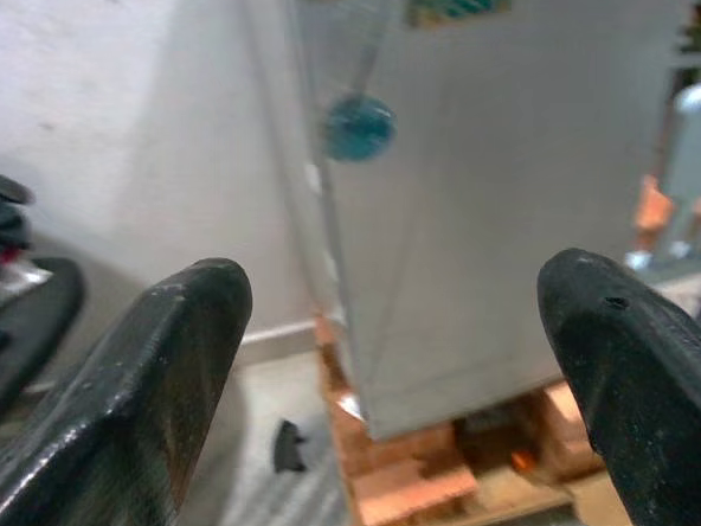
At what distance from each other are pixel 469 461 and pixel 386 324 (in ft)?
1.544

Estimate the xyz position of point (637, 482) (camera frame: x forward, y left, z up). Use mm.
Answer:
(69, -42, -32)

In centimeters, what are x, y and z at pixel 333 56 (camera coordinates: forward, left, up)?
(43.2, 1.5, 18.7)

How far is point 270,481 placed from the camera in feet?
3.187

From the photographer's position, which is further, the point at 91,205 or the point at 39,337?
the point at 91,205

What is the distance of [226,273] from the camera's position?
9.7 cm

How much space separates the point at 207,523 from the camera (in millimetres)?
918

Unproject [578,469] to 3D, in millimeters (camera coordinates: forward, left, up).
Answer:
(829, -402, -364)

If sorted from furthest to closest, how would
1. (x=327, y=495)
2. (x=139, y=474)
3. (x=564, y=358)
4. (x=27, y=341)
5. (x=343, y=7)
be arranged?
(x=327, y=495)
(x=27, y=341)
(x=343, y=7)
(x=564, y=358)
(x=139, y=474)

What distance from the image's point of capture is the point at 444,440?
88.8 centimetres

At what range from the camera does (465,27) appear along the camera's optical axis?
0.451 metres

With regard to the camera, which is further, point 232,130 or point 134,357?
point 232,130

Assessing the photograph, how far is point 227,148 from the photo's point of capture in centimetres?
95.5

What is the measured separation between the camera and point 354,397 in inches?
28.61

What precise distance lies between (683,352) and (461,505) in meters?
0.895

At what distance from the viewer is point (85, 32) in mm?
825

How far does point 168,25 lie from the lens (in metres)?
0.844

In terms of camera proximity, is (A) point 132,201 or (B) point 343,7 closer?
(B) point 343,7

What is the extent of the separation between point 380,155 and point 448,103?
87 millimetres

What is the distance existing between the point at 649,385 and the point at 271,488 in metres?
1.011

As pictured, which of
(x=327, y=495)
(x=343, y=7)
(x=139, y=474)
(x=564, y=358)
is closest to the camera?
(x=139, y=474)

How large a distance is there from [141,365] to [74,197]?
1030mm

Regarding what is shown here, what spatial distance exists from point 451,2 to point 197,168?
2.181ft
